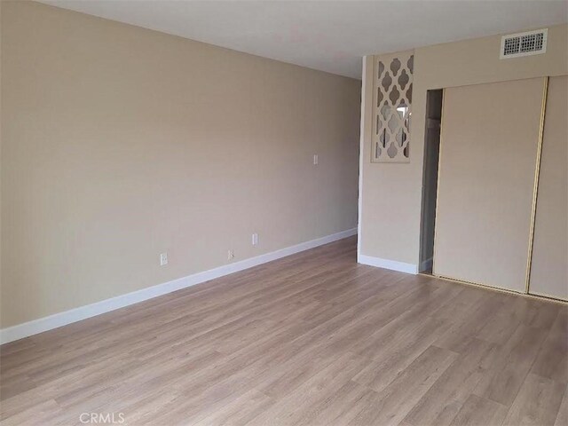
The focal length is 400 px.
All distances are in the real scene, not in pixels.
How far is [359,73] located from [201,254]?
3.40m

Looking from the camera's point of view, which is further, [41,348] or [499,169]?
[499,169]

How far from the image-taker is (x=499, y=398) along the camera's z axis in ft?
7.55

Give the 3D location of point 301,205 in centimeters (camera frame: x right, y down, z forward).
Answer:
(24, -10, 550)

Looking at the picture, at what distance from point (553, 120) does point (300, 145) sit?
9.27ft

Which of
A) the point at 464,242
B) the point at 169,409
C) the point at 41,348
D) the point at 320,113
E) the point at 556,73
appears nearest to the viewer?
the point at 169,409

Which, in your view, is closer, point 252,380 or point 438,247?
point 252,380

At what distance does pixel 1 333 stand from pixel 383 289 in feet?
10.7

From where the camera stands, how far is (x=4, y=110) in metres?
2.78

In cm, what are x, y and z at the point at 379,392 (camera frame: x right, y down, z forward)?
(56, 105, 235)

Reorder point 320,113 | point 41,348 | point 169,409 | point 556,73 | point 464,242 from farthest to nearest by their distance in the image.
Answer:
point 320,113, point 464,242, point 556,73, point 41,348, point 169,409

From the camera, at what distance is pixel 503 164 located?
3.90 meters

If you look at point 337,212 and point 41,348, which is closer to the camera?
point 41,348

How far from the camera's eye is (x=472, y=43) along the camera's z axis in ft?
12.8

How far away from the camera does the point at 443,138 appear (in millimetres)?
4262

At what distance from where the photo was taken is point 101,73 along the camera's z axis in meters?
3.29

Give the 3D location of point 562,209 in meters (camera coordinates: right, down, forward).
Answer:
(2.50, -0.04, 3.62)

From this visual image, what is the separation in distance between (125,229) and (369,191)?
2.80m

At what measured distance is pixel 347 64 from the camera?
5.09m

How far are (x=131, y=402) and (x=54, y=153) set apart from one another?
193 centimetres

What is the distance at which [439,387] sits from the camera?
2402 millimetres

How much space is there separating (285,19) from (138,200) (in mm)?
2009

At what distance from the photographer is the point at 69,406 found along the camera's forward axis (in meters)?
2.24
